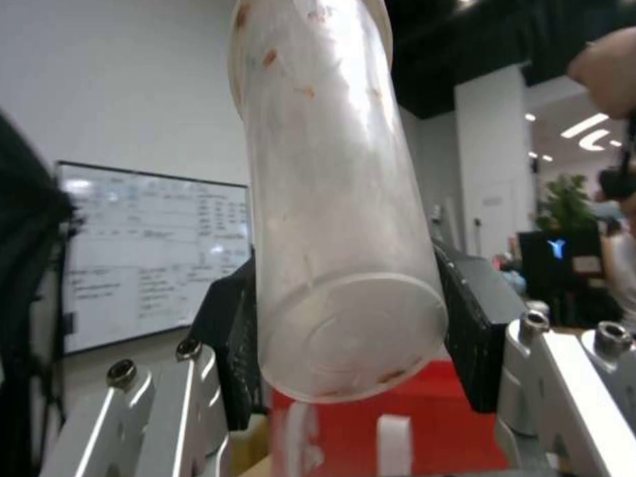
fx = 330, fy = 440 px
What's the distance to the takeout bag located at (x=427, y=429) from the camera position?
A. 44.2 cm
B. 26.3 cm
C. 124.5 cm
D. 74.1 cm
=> B. 26.3 cm
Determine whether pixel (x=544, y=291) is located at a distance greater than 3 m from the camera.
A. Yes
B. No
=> B. No
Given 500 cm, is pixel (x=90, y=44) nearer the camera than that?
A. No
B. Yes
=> B. Yes
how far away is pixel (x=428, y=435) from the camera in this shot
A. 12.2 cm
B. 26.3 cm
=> B. 26.3 cm
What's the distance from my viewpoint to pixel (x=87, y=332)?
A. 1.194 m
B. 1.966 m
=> B. 1.966 m
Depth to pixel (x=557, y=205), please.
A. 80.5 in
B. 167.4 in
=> B. 167.4 in
